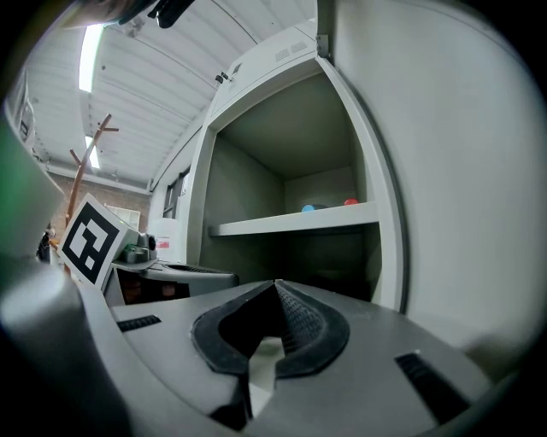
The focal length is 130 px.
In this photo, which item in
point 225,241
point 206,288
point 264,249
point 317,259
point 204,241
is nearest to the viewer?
point 206,288

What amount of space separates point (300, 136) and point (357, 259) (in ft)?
1.412

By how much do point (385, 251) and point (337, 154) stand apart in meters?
0.413

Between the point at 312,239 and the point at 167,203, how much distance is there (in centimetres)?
377.1

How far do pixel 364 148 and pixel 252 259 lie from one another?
34.5 cm

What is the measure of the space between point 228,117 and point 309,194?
0.403 meters

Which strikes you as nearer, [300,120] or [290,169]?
[300,120]

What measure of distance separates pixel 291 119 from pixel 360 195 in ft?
0.864

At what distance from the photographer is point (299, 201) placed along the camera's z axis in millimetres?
542

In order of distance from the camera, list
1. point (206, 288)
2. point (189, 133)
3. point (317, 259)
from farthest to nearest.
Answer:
point (189, 133) → point (317, 259) → point (206, 288)

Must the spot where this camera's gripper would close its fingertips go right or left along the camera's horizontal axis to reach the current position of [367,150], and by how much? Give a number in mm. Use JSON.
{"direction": "right", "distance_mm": 71}

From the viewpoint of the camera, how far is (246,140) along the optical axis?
0.312 m

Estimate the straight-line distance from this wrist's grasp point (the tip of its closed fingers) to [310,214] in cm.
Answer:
8.2

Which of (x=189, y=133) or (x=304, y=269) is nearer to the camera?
(x=304, y=269)

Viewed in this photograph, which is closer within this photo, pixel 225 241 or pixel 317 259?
pixel 225 241

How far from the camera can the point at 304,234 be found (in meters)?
0.503

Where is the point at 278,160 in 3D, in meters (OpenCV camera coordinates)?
(0.012, -0.194, 0.422)

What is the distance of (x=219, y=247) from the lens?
258 millimetres

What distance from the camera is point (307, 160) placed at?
0.423 metres

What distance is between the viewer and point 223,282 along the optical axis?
124 millimetres

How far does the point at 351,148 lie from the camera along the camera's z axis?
0.293 metres

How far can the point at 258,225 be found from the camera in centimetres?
18.0

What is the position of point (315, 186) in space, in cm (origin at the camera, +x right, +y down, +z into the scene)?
(16.9, -12.7, 51.1)

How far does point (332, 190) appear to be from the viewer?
47.4cm

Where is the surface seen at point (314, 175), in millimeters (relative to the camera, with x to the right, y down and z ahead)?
(166, -177, 519)

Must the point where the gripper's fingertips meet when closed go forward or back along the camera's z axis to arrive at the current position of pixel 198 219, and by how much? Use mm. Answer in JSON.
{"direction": "forward", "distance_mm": 98}

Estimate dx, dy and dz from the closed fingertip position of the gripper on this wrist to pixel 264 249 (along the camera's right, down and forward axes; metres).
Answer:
(-0.026, 0.051, 0.296)
